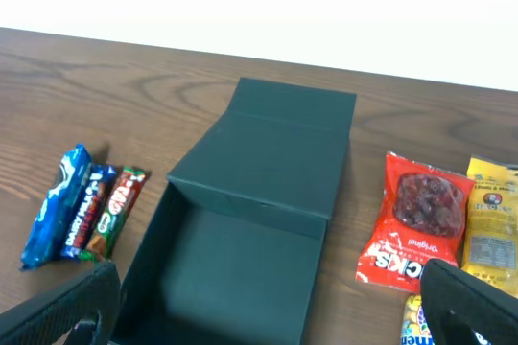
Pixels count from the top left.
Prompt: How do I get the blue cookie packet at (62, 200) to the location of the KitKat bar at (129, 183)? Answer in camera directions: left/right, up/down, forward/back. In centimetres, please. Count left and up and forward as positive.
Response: (-8.2, +2.3, +2.3)

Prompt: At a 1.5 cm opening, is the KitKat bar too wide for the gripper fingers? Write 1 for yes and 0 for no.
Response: 1

